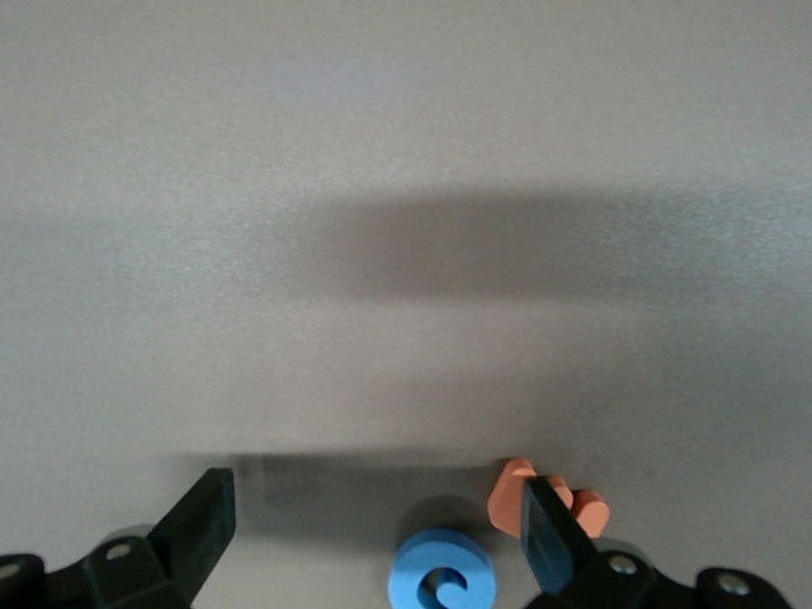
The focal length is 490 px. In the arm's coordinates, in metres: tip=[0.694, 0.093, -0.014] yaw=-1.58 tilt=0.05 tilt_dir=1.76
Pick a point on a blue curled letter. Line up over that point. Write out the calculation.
Blue curled letter: pixel (449, 552)
Spot straight below the gripper: (379, 495)
Gap right in the picture ≈ 0.023 m
Gap up in the picture ≈ -0.011 m
Picture right, in the arm's axes = (cos(yaw), sin(yaw)) = (cos(-1.58), sin(-1.58)) = (-0.009, -1.000)
Picture up, in the arm's axes = (-sin(yaw), cos(yaw)) = (1.000, -0.009)
Move = gap right × picture right + gap up × picture up = 0.023 × (-0.009, -1.000) + (-0.011) × (1.000, -0.009) = (-0.011, -0.023) m
Goal = tip + move = (0.694, 0.093) + (-0.011, -0.023) = (0.683, 0.070) m
Distance to move = √((-0.011)² + (-0.023)²) = 0.025 m
Already lined up (within 0.02 m)? 0.025 ≥ 0.02, so no
